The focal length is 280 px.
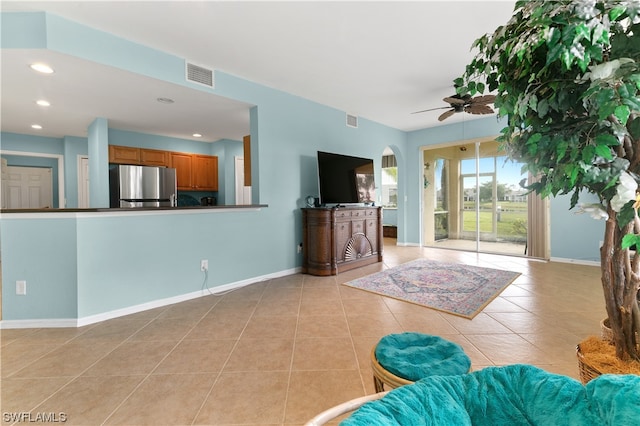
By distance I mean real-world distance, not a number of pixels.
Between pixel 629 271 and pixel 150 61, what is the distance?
3.84 meters

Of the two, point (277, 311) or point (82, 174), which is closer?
point (277, 311)

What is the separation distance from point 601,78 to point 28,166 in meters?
7.76

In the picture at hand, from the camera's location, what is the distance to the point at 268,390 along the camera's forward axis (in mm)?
1618

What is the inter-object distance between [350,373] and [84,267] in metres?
2.54

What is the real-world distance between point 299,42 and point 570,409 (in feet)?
10.2

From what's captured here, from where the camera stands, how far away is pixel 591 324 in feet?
7.78

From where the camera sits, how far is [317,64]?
10.6ft

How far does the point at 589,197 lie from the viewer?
4.23 metres

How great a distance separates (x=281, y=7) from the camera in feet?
7.38

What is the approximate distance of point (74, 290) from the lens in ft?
8.23

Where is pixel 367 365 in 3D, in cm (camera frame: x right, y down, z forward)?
(32, 101, 184)

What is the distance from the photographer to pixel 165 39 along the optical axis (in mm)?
2680

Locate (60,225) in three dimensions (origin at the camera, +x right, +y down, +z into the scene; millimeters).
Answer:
(-2347, 113, 2510)

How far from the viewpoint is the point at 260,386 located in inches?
65.0

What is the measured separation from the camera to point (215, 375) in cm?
176

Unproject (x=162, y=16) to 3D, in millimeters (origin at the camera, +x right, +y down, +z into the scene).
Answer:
(-1329, -1659, 2342)

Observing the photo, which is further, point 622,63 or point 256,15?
point 256,15

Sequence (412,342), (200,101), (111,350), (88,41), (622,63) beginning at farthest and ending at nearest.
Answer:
(200,101), (88,41), (111,350), (412,342), (622,63)

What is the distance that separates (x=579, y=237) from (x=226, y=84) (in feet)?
19.1

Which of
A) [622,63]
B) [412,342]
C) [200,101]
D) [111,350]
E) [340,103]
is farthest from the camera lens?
[340,103]

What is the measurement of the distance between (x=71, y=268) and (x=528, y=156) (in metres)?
3.46

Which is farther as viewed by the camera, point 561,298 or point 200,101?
point 200,101
